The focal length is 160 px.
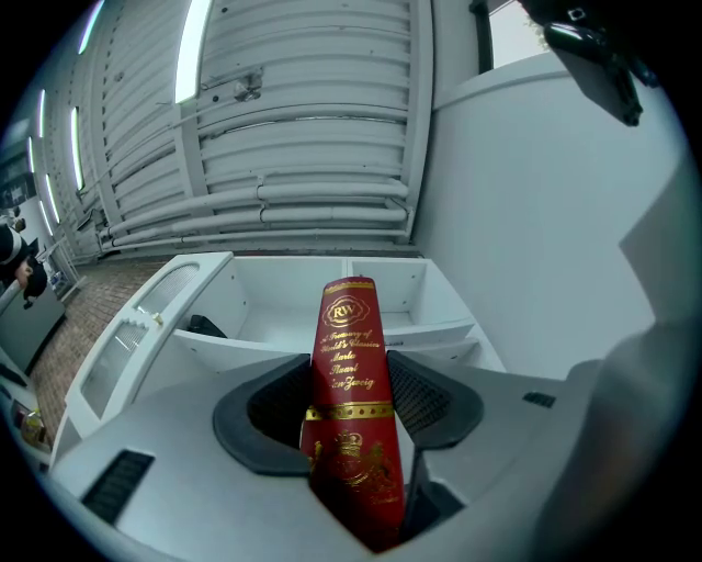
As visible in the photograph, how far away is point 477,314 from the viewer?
0.648 m

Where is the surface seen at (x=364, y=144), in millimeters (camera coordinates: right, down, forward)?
(133, -1029, 1114)

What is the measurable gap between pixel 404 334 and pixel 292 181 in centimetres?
143.7

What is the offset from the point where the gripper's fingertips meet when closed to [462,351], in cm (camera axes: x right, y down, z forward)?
(24.1, 11.7, 18.9)

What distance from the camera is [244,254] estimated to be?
1172 millimetres

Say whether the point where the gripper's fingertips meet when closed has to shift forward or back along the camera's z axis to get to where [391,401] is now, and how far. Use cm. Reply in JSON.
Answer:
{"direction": "back", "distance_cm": 3.3}

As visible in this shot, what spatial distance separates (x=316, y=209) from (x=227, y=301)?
0.783 meters

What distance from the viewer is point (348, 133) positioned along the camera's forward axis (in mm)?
1062

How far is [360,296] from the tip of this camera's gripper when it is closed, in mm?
38

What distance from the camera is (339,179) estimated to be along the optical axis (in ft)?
4.151

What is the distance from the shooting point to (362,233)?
115.1 centimetres

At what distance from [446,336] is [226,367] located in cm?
50.6

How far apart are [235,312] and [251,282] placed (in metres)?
0.125

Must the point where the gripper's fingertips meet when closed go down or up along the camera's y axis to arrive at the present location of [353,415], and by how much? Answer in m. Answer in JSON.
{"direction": "down", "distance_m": 0.018}

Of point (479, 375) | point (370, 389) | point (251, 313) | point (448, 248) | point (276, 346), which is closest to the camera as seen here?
point (479, 375)

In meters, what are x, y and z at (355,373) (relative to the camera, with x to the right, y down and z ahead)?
(0.004, 0.055, 0.083)

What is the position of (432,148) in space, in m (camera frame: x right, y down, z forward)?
(0.606, -0.897, 0.941)

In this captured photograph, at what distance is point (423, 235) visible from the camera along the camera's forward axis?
119.4 centimetres

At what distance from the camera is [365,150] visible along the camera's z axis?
1143 millimetres

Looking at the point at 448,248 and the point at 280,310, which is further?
the point at 448,248

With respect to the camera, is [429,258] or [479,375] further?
[429,258]

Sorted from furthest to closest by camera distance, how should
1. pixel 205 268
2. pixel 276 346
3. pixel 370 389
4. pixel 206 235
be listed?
pixel 206 235 → pixel 205 268 → pixel 276 346 → pixel 370 389

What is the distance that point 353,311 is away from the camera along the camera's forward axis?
0.110 metres

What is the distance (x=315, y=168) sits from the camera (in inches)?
46.81

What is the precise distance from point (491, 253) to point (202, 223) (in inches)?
71.62

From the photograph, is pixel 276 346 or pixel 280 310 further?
pixel 280 310

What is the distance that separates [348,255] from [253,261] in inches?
29.81
